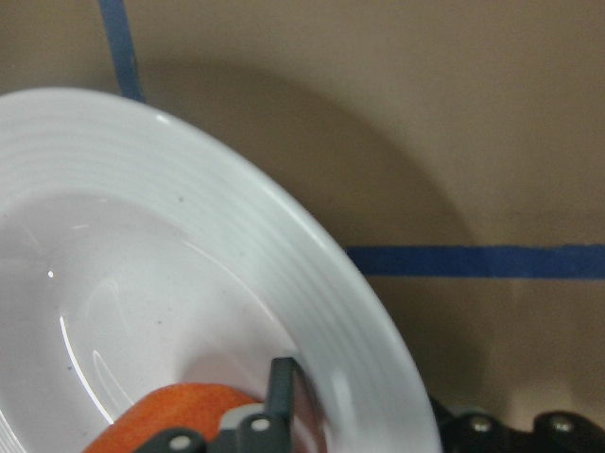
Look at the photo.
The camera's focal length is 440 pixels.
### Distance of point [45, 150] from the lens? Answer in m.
0.136 m

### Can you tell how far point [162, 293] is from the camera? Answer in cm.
16.2 cm

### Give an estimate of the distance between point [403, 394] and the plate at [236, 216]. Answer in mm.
64 mm

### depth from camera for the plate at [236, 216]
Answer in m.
0.119 m

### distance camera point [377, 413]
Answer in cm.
12.0 cm

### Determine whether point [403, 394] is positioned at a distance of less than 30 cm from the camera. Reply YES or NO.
YES

